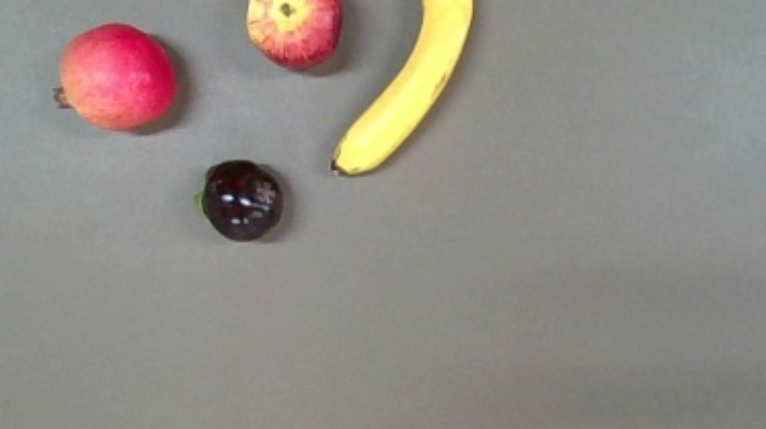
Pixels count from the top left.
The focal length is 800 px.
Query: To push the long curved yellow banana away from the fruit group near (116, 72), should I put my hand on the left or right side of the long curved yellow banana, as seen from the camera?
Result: left
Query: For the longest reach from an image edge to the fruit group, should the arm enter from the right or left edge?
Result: right
